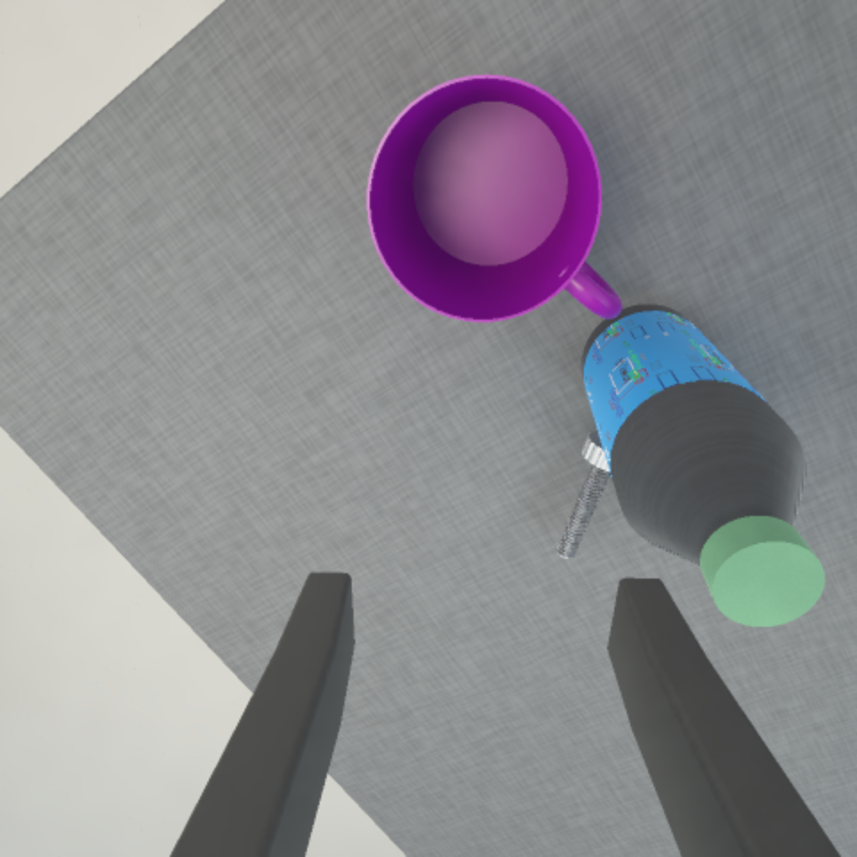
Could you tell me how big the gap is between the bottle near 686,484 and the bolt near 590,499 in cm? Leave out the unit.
1.3
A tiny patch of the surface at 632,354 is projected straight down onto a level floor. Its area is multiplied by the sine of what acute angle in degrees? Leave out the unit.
0
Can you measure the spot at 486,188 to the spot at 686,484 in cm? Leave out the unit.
18.9
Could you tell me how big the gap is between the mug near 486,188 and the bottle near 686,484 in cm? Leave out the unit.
1.6
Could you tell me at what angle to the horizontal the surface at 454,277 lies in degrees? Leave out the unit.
87
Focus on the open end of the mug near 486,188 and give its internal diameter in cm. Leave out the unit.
8.5
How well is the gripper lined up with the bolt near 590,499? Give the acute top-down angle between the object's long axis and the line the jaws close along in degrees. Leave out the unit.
76
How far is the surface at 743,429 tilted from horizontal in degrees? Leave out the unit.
63
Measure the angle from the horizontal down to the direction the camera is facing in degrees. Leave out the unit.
64
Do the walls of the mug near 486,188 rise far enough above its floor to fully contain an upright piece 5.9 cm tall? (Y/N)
Y
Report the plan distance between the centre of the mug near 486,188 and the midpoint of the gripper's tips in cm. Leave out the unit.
6.9
